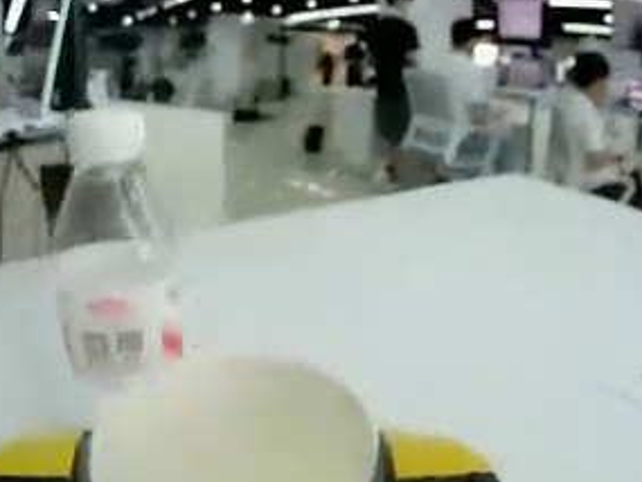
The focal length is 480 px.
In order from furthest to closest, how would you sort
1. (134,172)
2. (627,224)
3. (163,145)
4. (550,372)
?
(163,145) > (627,224) > (550,372) > (134,172)

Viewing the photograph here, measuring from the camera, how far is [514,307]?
1.358ft

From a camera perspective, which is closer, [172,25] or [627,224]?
[627,224]

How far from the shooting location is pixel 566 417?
0.27 m

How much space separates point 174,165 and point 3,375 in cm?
172.2

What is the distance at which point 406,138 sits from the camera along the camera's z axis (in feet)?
10.14

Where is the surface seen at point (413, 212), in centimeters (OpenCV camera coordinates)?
(13.5, -4.0, 68.7)

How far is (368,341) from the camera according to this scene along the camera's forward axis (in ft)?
1.16

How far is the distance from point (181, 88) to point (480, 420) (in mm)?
4870

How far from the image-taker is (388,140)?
3554 mm

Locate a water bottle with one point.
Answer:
(111, 260)

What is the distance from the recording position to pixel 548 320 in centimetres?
38.7

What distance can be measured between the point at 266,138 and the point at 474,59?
106.32 inches

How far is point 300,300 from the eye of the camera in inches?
16.26

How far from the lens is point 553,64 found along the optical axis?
2.99 m

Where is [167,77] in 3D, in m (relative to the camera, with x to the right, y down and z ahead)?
(-1.520, -1.679, 4.496)

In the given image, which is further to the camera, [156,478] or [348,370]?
[348,370]

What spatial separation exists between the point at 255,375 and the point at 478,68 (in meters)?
3.08
